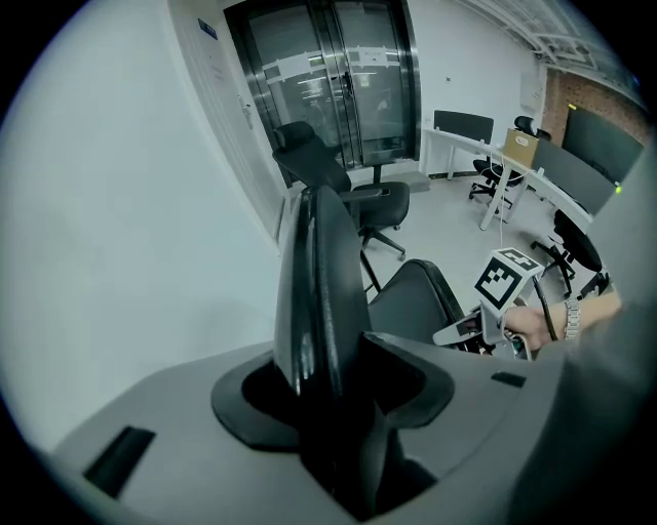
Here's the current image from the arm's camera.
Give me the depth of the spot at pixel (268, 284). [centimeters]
It's 86.9cm away.
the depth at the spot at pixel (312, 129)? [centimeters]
96.0cm or so.
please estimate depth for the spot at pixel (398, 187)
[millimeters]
Looks like 1050mm.
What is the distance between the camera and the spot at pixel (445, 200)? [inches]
It's roughly 63.6in from the lens.
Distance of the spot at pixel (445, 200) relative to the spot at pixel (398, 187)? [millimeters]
Straight line: 1100mm.
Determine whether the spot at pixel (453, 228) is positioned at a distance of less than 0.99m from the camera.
no
